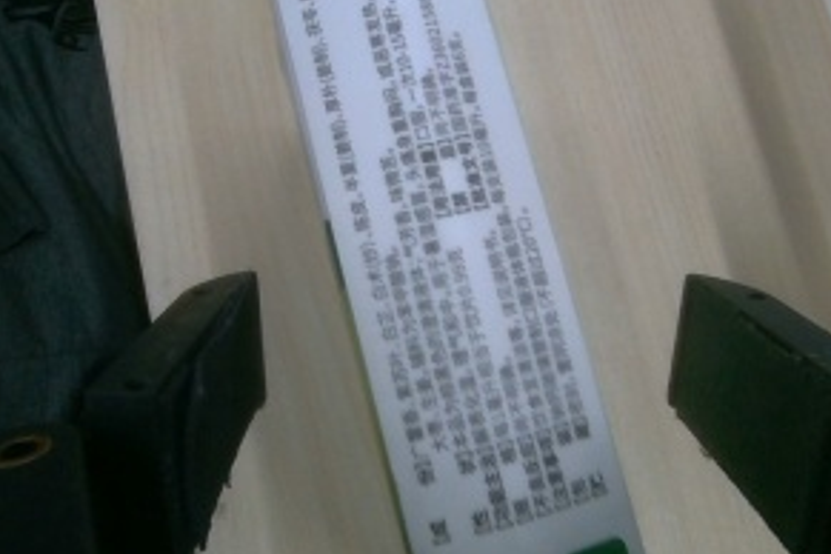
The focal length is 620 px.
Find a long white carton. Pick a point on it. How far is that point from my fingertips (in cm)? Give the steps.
Where the fingertips would meet: pixel (459, 304), depth ≈ 11.2 cm
Long white carton: pixel (449, 269), depth ≈ 7.5 cm
Forward = object depth − fingertip depth = 7.5 − 11.2 = -3.7 cm
Right of the fingertips ≈ -0.4 cm
Down from the fingertips ≈ -0.6 cm
Straight-line distance = √(forward² + right² + down²) = √((-3.7)² + (-0.4)² + (-0.6)²) = 3.8 cm
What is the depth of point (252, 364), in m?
0.095
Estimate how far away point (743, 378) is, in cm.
8.7
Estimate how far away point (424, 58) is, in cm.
7.8
